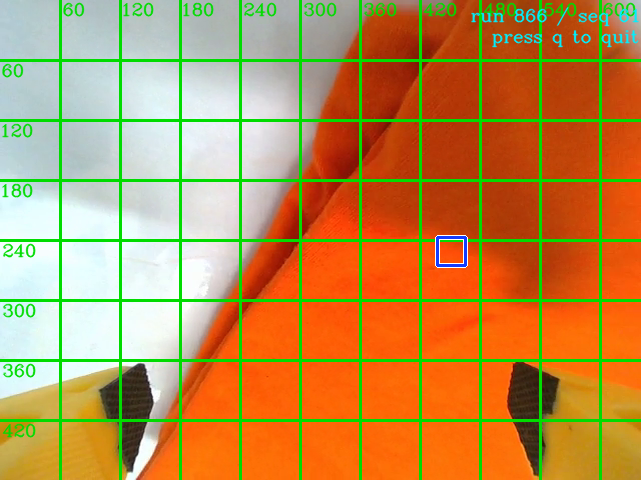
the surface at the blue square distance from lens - 5in
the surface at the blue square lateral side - right
